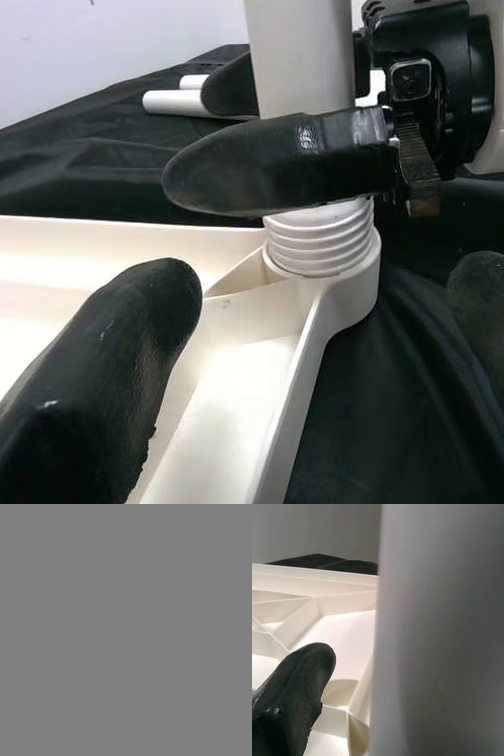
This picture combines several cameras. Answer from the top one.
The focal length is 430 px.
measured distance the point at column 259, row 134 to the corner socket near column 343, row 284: 9 centimetres
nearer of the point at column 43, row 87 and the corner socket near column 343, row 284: The corner socket near column 343, row 284
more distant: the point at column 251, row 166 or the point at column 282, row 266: The point at column 282, row 266
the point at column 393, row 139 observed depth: 12 centimetres
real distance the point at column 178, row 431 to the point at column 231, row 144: 12 centimetres
